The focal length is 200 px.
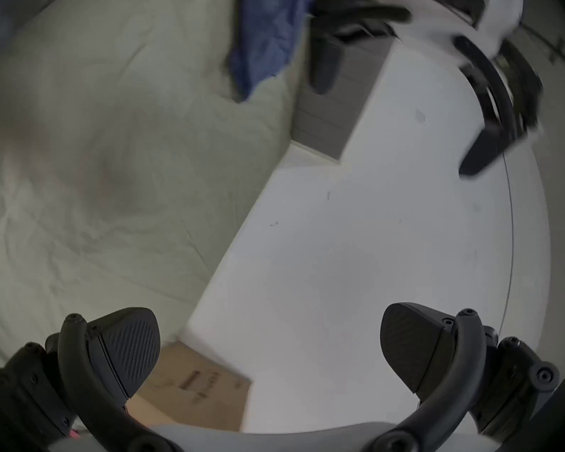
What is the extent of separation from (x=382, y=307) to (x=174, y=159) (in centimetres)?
127.9

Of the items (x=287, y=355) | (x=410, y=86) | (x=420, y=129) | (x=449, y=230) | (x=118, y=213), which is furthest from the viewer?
(x=410, y=86)

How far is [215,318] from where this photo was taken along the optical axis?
104.3 cm

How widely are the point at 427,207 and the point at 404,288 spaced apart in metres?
0.642

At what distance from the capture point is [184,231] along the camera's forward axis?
0.561 m

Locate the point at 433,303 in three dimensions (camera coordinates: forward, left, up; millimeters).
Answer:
(1095, -1047, -557)

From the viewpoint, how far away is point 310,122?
1.051 meters

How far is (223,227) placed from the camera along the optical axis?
0.866 m

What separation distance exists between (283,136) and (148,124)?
90.9 cm

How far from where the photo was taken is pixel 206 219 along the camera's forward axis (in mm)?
670

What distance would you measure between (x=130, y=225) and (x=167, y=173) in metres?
0.135

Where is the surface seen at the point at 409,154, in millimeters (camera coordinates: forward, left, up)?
(1396, -1060, 563)

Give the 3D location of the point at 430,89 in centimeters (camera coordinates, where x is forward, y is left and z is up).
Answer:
(172.6, -194.9, 168.3)

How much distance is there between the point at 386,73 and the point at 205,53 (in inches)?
97.59

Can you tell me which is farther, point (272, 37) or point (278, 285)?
point (278, 285)

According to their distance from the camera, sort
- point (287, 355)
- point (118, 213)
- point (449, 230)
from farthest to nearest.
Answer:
point (449, 230), point (287, 355), point (118, 213)

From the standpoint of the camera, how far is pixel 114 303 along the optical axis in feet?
1.154

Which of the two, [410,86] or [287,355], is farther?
[410,86]

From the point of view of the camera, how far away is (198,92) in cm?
31.9

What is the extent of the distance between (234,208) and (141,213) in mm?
546

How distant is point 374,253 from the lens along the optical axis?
1.176 meters

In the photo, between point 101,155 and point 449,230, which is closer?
point 101,155

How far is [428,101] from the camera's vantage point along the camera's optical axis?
163.8 cm
